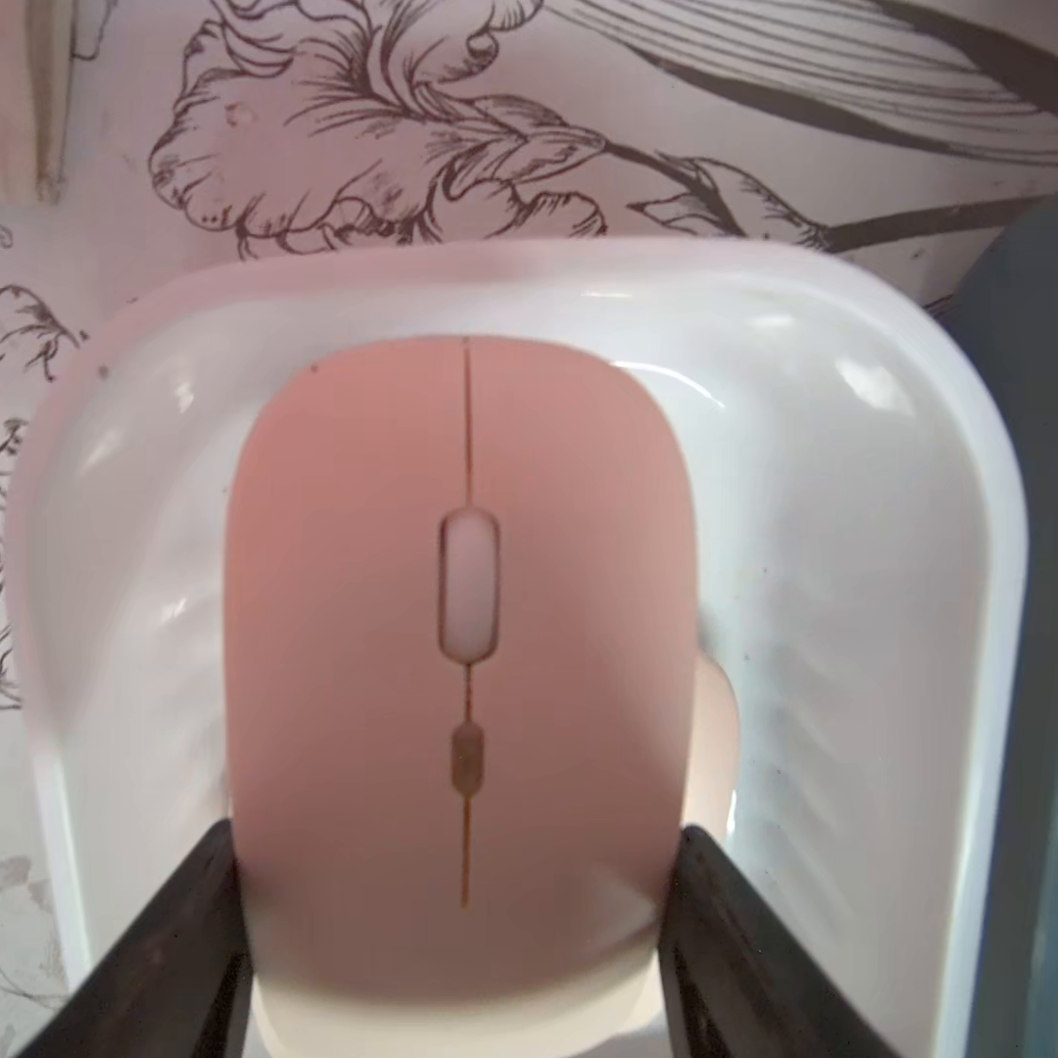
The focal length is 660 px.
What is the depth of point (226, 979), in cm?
8.6
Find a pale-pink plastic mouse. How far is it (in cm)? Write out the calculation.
Position in the image: (461, 591)
Edges: (227, 716), (693, 706)
Size in pixels = sqrt((693 - 227)^2 + (716 - 706)^2) = 466 px
Physical size ≈ 5.6 cm
Depth = focal length * physical size / size in pixels = 660 * 5.6 / 466 = 7.9 cm
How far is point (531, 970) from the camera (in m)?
0.08
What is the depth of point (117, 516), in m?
0.12
